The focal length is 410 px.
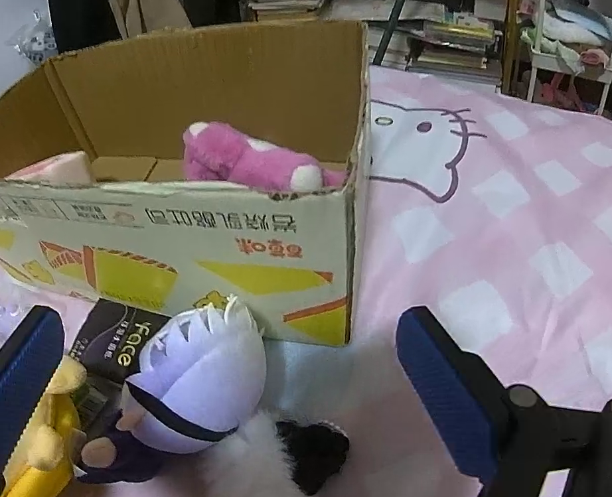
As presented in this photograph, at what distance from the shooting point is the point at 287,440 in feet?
0.51

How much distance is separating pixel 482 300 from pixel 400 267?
0.05m

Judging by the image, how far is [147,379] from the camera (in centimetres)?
13.4

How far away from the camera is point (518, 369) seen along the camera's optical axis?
0.19 metres

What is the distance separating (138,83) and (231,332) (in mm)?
203

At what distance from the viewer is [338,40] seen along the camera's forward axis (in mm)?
215

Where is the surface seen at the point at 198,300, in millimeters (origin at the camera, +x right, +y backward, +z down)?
(-51, -192, 26)

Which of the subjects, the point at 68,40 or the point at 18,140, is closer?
the point at 18,140

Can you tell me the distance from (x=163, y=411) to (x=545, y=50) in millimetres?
861

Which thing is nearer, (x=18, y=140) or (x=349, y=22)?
(x=349, y=22)

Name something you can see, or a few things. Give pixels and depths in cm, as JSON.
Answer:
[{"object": "box", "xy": [166, 237], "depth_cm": 15.3}, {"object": "pink plush", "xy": [253, 158], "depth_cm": 21.8}, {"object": "doll", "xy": [200, 384], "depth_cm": 14.0}]

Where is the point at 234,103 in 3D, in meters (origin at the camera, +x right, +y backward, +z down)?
(-0.046, -0.258, -0.096)

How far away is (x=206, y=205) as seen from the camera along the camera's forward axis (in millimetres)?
133

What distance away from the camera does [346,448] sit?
0.549 ft

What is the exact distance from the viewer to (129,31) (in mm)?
908

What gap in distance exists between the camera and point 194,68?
0.793ft

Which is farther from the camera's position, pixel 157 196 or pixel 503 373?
pixel 503 373

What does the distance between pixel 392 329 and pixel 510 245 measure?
0.317 feet
